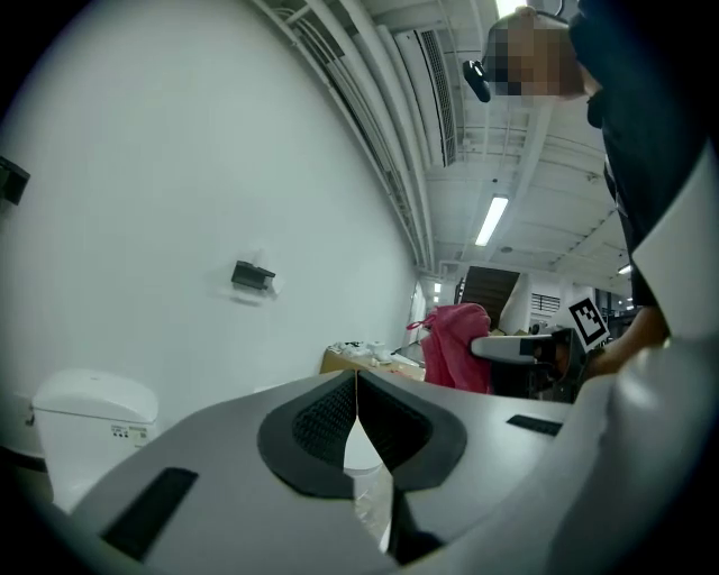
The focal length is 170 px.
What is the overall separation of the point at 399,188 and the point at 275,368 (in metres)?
2.194

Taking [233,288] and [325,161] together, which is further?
[325,161]

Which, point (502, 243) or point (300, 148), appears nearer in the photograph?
point (300, 148)

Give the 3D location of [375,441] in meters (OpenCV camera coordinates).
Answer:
(0.012, 0.093, 0.083)

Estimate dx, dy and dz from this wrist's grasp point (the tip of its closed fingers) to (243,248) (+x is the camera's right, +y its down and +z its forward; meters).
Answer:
(-0.517, -0.242, 0.570)

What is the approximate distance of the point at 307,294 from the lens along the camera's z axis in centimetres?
109.4

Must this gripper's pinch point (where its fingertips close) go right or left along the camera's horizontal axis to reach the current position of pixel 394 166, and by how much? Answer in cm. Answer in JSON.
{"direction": "right", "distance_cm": 40.5}

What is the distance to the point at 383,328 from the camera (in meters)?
2.622

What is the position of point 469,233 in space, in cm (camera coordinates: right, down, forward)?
(194.8, -98.3, 251.8)

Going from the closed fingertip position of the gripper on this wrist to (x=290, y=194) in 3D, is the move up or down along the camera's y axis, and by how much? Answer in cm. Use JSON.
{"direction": "up", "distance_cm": 58.5}

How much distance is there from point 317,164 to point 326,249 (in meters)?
0.585

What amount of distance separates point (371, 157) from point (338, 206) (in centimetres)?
67.3

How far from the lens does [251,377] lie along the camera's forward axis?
30.85 inches

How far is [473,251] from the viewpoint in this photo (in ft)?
9.853

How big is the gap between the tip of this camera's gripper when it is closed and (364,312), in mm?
1811

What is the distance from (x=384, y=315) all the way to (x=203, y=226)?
2.401m

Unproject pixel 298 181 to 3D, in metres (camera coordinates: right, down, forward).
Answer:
(-0.330, -0.632, 0.859)

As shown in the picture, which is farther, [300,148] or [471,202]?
[471,202]

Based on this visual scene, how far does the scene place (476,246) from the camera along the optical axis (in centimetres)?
282.4

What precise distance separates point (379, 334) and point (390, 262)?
1.081m

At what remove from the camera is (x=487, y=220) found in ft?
5.754

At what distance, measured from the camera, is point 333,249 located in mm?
1251

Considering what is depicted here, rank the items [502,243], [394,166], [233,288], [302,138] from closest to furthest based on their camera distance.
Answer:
[233,288]
[302,138]
[394,166]
[502,243]

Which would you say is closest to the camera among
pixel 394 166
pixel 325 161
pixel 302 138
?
pixel 302 138

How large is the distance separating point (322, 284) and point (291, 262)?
33.1 cm

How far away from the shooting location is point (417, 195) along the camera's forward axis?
185.5 centimetres

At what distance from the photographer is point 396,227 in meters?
2.445
